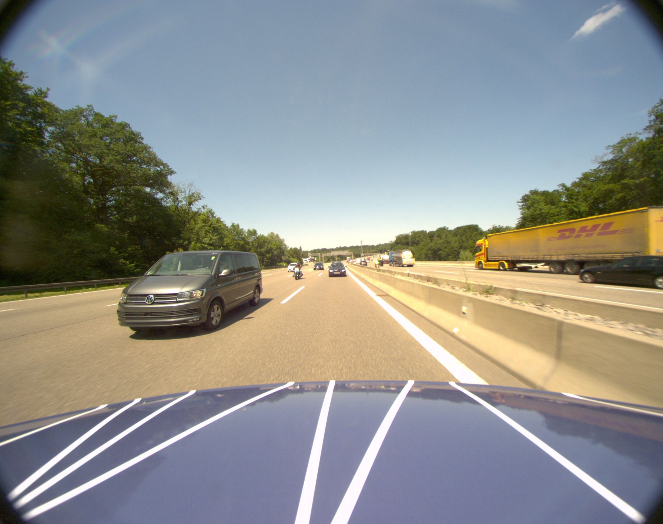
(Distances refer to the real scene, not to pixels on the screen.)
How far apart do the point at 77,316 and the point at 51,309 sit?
12.0 ft

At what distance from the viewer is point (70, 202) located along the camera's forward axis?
2540cm

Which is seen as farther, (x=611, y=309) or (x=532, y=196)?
(x=532, y=196)

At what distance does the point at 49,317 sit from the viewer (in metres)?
8.32

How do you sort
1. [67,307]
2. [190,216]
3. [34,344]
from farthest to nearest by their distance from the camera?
[190,216] → [67,307] → [34,344]

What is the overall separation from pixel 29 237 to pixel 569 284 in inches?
1657

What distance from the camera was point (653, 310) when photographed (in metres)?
6.54

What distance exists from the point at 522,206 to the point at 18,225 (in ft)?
316

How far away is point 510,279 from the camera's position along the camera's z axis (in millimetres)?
16706

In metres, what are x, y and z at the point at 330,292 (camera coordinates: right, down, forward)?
(-0.13, 1.49, 12.33)

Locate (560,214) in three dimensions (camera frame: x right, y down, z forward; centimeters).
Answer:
(5120, -1124, 5231)

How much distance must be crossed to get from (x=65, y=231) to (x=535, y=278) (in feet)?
153

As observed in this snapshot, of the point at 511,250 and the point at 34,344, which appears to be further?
the point at 511,250

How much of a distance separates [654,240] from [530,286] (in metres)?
7.19

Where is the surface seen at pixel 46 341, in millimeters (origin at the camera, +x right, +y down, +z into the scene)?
(-6731, 1794, 5466)

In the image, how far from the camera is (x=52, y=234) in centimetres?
2618

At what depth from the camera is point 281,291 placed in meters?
13.2

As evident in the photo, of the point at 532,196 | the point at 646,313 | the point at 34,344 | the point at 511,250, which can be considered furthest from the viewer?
the point at 532,196

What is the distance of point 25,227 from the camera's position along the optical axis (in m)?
22.1

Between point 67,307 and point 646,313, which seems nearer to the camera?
point 646,313

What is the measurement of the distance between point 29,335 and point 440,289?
11.5 m

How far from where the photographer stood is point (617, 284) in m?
11.9

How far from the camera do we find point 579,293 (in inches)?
384
